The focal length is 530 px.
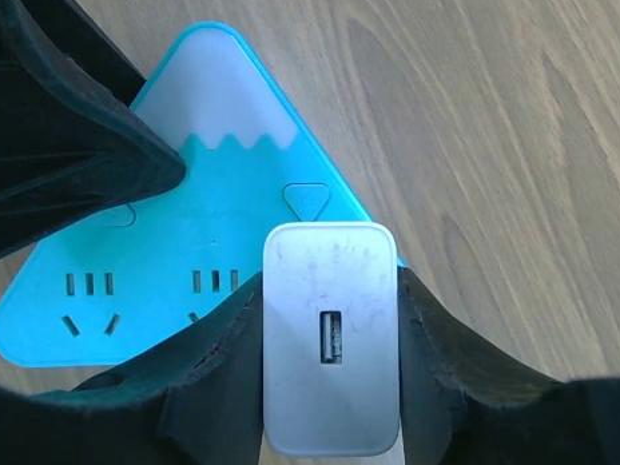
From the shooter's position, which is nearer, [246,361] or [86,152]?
[246,361]

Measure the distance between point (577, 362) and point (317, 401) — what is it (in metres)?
0.15

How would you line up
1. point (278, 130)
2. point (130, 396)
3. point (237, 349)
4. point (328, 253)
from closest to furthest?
point (130, 396) < point (237, 349) < point (328, 253) < point (278, 130)

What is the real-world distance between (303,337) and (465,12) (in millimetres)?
176

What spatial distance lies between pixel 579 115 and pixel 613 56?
3.4 centimetres

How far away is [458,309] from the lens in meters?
0.22

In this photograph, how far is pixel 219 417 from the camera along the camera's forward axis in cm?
8.5

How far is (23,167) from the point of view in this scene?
0.13m

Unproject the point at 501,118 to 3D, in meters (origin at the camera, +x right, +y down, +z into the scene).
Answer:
(0.084, -0.050, 0.225)

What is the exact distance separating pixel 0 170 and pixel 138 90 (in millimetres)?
69

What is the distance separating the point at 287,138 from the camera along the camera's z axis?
6.92 inches

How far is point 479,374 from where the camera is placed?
0.08m

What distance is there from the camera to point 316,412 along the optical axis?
122mm

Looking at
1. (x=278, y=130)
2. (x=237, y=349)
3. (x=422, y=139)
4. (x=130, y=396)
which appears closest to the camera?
(x=130, y=396)

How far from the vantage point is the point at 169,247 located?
0.593ft

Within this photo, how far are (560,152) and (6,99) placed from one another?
20.7 cm

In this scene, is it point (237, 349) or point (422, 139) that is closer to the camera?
point (237, 349)

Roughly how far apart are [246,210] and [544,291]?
13.2cm

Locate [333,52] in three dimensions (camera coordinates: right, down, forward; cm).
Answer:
(1.0, -7.8, 22.6)

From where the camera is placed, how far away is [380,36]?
0.743 ft

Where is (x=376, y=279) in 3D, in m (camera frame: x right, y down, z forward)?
(0.015, 0.011, 0.122)

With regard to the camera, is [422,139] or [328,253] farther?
[422,139]

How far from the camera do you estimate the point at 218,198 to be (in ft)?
0.59
